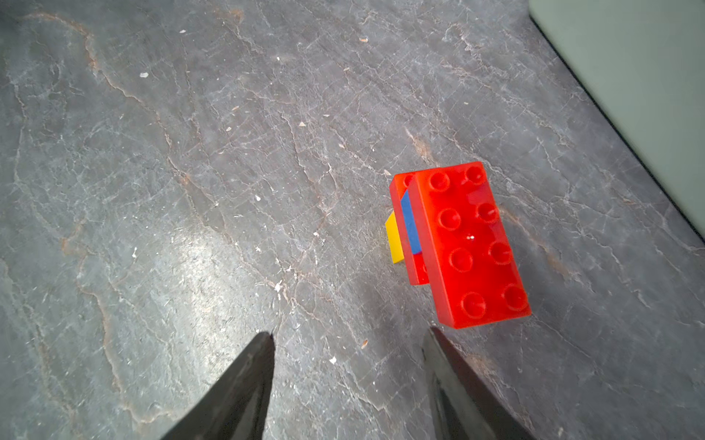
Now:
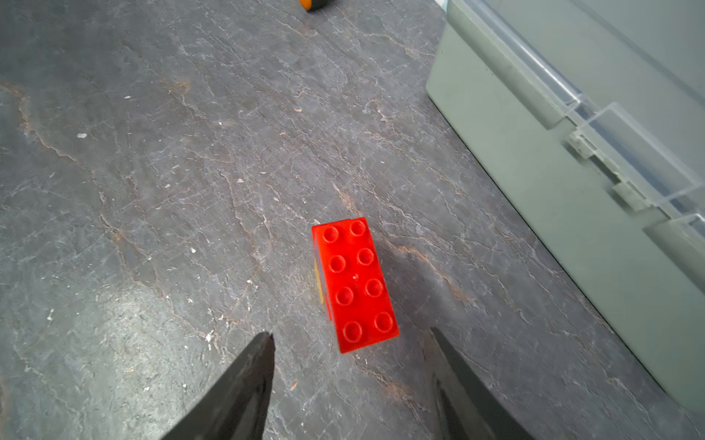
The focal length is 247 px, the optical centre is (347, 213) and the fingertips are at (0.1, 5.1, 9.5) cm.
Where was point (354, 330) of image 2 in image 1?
[475, 304]
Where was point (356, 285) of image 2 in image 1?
[474, 248]
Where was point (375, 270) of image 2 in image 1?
[501, 230]
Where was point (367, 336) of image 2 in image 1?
[489, 311]
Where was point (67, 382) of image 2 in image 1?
[155, 315]
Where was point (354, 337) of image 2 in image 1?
[475, 312]
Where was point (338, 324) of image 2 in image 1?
[452, 293]
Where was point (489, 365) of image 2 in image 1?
[591, 350]
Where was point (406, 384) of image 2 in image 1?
[488, 358]
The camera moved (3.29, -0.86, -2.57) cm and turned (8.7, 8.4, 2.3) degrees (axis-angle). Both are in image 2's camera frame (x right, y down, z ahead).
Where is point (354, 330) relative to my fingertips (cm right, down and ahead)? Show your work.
Match in image 1: (475, 304)
Lens distortion: small
Without the rotation = (475, 304) rotated by (-8.7, -8.4, -2.3) degrees = (443, 337)
Shift in x = 443 - 354 = 89 px
Pixels from centre = 443 - 347 = 96 px
Depth = (focal length * move right - pixels from centre * move ahead) / shift = (247 * 3.29 - 96 * (-2.57)) / 89 = (812.63 - (-246.72)) / 89 = 1059.35 / 89 = 11.9 cm
Right of the camera ≈ 0.4 cm
Down from the camera ≈ 5.3 cm
From the fingertips = (right, down, depth) - fingertips = (0.4, 5.3, 11.9) - (0.1, 5.1, 9.5) = (0.3, 0.2, 2.4) cm
Between the fingers? no
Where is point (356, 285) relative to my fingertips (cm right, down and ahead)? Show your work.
Match in image 1: (474, 248)
Lens distortion: small
Without the rotation = (474, 248) rotated by (-8.7, -8.4, -2.3) degrees = (436, 280)
Shift in x = 436 - 356 = 80 px
Pixels from centre = 436 - 347 = 89 px
Depth = (focal length * move right - pixels from centre * move ahead) / shift = (247 * 3.29 - 89 * (-2.57)) / 80 = (812.63 - (-228.73)) / 80 = 1041.36 / 80 = 13.0 cm
Right of the camera ≈ 0.5 cm
Down from the camera ≈ 3.6 cm
From the fingertips = (right, down, depth) - fingertips = (0.5, 3.6, 13.0) - (0.1, 5.1, 9.5) = (0.4, -1.5, 3.5) cm
Between the fingers? no
